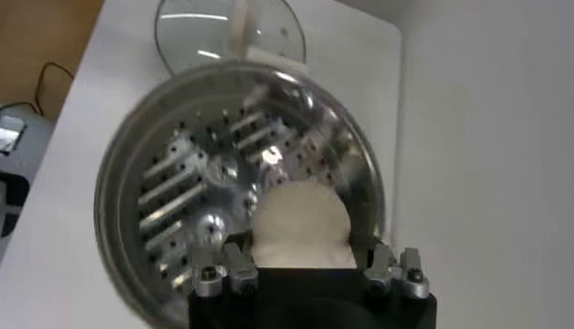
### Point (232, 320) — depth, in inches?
5.0

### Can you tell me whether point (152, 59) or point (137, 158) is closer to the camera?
point (137, 158)

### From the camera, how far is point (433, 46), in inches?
24.6

